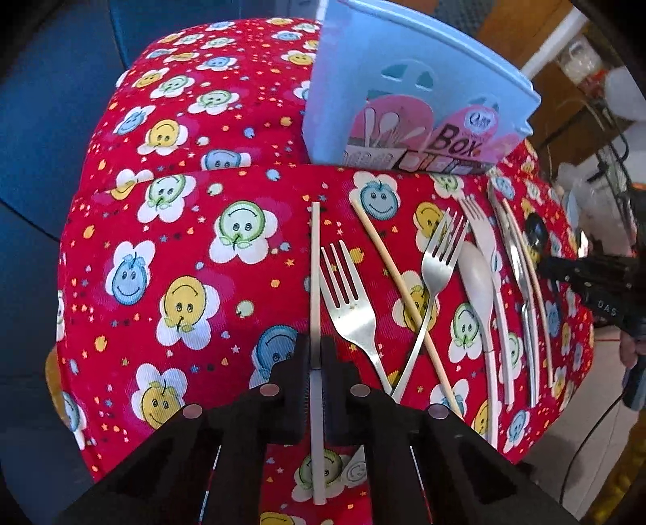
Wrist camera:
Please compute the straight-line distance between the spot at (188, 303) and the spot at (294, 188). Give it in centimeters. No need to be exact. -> 9 cm.
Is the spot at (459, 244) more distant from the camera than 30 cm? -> Nope.
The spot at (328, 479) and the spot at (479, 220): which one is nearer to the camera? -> The spot at (328, 479).
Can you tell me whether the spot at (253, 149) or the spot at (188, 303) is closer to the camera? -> The spot at (188, 303).
